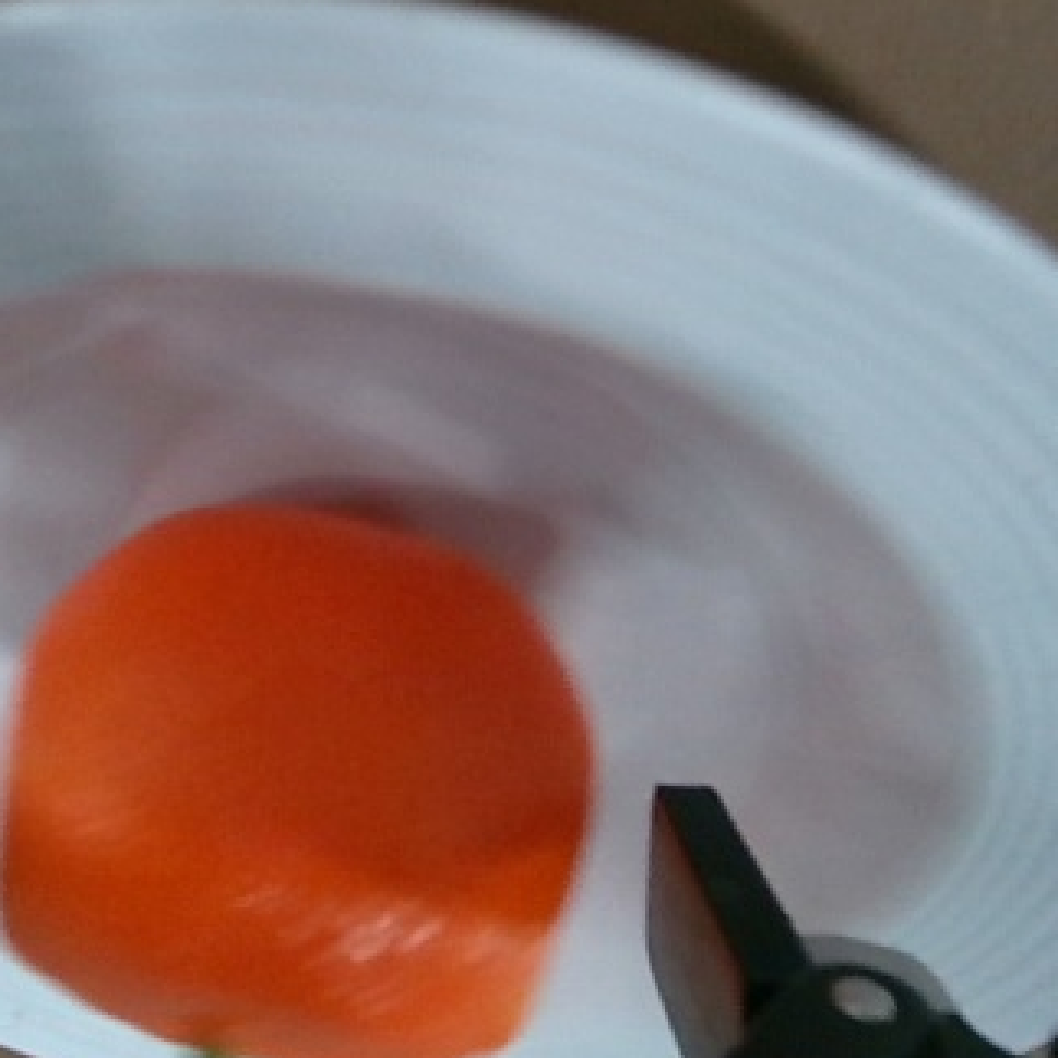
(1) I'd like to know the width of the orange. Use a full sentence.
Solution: The estimated width of the orange is 6.2 cm.
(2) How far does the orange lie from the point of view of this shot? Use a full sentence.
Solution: Seen from the camera, the orange lies at a depth of 12.7 cm.
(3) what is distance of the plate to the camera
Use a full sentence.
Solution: The plate appears at a camera distance of 13.3 cm.
